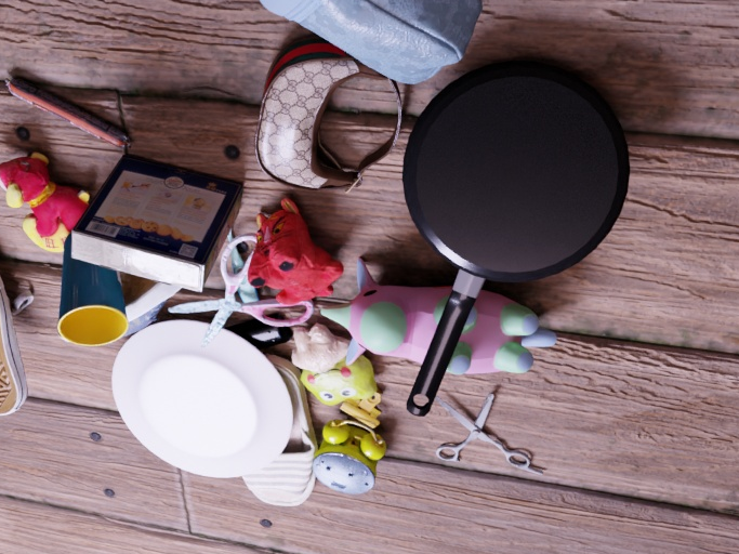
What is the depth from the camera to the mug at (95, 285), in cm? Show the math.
Opposite edges: (70, 235), (63, 338)
Physical size across the view ≈ 11.8 cm
Size in the image = √((70 − 63)² + (338 − 235)²) = 103 px
Focal length ≈ 990 px
Distance from the camera = focal length × physical size ÷ size in the image = 990 × 11.8 ÷ 103 = 113.4 cm
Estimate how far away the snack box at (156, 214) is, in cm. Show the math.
Opposite edges: (89, 202), (225, 240)
Physical size across the view ≈ 14.9 cm
Size in the image = √((225 − 89)² + (240 − 202)²) = 141 px
Distance from the camera = focal length × physical size ÷ size in the image = 990 × 14.9 ÷ 141 = 104.6 cm
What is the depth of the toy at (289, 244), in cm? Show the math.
Opposite edges: (258, 213), (322, 296)
Physical size across the view ≈ 11.6 cm
Size in the image = √((322 − 258)² + (296 − 213)²) = 105 px
Distance from the camera = focal length × physical size ÷ size in the image = 990 × 11.6 ÷ 105 = 109.4 cm
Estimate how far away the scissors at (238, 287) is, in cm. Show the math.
Opposite edges: (247, 235), (174, 313)
Physical size across the view ≈ 12.4 cm
Size in the image = √((247 − 174)² + (313 − 235)²) = 107 px
Distance from the camera = focal length × physical size ÷ size in the image = 990 × 12.4 ÷ 107 = 114.7 cm
